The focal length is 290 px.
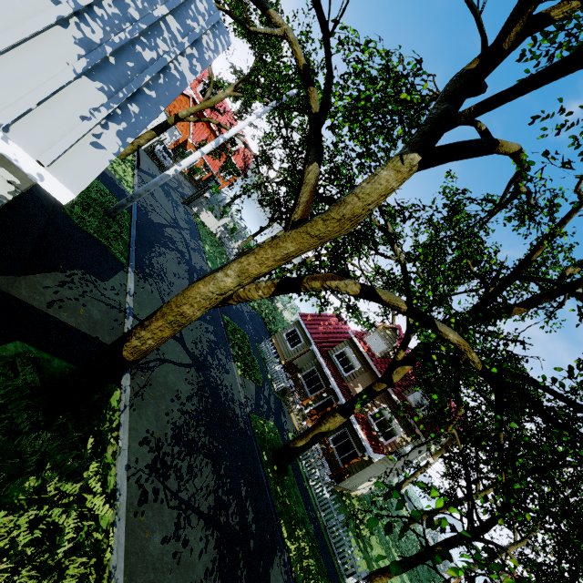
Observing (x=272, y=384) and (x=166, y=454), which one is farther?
(x=272, y=384)

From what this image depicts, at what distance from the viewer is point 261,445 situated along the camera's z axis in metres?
12.8

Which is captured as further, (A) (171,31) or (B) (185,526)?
(B) (185,526)

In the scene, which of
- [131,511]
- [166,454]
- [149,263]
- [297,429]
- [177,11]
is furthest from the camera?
[297,429]

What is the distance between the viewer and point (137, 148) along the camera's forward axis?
1723 cm

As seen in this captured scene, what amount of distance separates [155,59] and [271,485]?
43.9 feet

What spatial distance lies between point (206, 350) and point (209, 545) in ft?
24.0

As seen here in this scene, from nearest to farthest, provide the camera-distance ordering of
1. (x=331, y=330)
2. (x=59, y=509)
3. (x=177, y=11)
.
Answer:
(x=59, y=509), (x=177, y=11), (x=331, y=330)

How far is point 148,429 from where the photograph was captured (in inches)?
292

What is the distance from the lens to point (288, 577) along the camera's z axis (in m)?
9.23

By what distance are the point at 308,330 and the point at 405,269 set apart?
13.3 meters

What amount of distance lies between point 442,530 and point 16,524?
582 centimetres

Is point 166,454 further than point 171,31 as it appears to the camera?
Yes

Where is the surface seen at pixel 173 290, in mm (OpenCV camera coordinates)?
(-5549, -64, 13711)

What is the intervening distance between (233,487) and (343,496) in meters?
12.6

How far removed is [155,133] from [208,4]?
45.4ft

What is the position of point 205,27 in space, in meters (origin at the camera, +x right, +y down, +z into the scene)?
(-1.59, -4.86, 5.37)

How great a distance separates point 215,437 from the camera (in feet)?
32.5

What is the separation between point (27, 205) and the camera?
7566 mm

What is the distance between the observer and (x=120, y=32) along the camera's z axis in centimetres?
415

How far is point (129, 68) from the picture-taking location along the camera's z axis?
14.0ft

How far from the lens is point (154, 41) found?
4586mm

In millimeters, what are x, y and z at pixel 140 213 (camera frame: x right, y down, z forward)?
(-8045, -4156, 15555)
